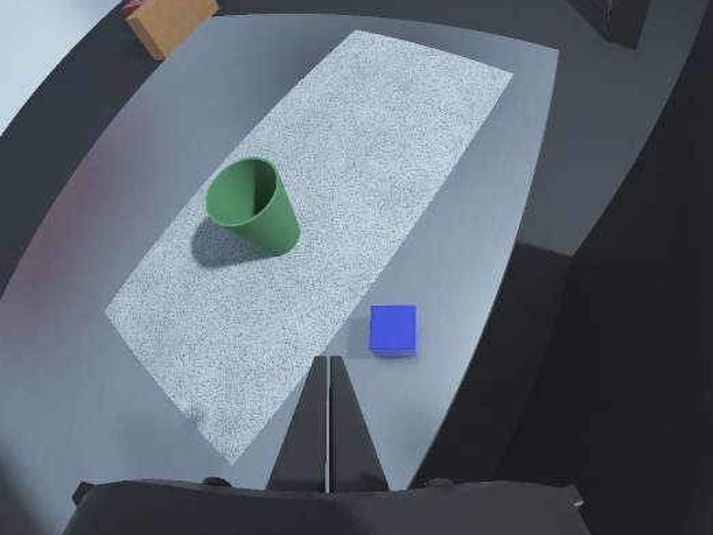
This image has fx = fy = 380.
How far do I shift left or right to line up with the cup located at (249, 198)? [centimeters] Left 10.0 centimeters
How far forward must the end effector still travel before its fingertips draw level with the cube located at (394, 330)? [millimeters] 217 millimeters
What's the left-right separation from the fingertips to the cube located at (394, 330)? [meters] Right 0.063 meters
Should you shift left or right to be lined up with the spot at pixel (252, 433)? Left
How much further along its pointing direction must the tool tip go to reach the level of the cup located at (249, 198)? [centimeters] 36.1 centimeters
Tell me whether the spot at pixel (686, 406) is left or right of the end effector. Right
